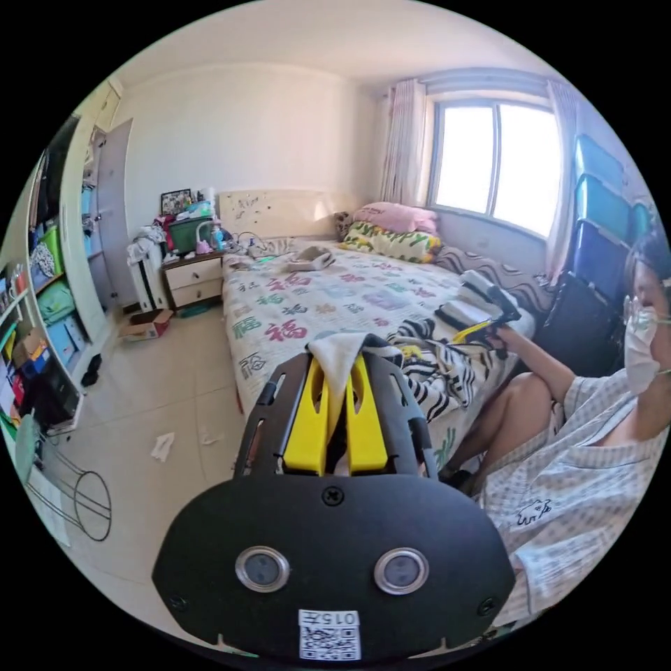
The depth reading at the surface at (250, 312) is 2.2 feet.
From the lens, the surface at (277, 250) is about 5.0 feet away.
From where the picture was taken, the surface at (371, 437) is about 0.2 feet away.
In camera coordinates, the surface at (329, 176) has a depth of 6.5 feet.
